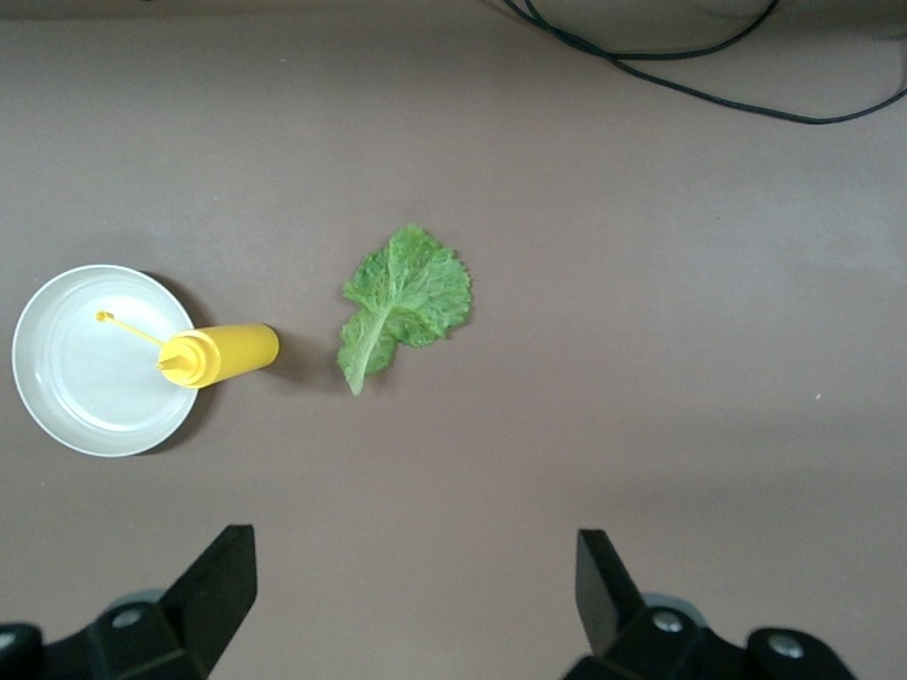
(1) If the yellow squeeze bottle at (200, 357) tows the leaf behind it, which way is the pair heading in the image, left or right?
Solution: left
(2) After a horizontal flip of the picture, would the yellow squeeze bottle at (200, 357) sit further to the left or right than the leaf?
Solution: right
